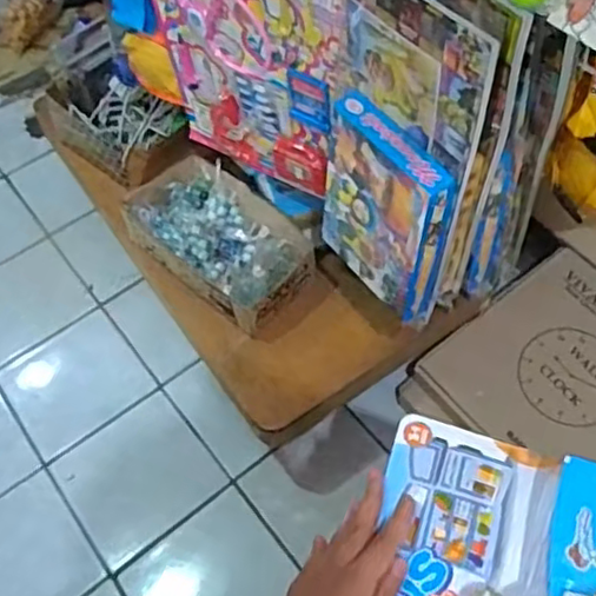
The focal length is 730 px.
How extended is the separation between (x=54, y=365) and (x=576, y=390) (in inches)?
32.13

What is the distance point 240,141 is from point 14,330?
56.5cm

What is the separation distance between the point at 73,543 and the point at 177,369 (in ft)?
0.945

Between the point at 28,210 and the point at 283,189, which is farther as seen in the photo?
the point at 28,210

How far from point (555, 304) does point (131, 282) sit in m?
0.710

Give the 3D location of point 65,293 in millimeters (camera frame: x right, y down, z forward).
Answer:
(-399, -9, 1295)

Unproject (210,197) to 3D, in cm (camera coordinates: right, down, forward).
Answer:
(-13.3, -15.5, 112.3)

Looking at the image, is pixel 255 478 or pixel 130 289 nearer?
pixel 255 478

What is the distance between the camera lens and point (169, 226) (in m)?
1.102

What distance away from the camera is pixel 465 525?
0.492 metres

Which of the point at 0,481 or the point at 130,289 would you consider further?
the point at 130,289

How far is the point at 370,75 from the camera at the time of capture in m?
0.683

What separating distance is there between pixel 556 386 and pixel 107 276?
2.515ft

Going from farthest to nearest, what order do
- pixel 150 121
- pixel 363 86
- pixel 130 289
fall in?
pixel 130 289 → pixel 150 121 → pixel 363 86

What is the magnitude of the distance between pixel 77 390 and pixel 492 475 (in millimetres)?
842

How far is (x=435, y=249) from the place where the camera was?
71.4 centimetres

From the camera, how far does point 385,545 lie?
47.2 cm

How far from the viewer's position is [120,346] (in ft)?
4.051

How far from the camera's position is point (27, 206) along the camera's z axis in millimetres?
1420

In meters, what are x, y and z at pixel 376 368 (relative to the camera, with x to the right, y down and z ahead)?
(0.110, 0.097, 1.024)

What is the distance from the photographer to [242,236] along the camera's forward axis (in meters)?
1.098

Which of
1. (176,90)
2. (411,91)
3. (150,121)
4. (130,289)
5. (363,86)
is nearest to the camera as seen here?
(411,91)

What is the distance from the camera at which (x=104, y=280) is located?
4.261ft
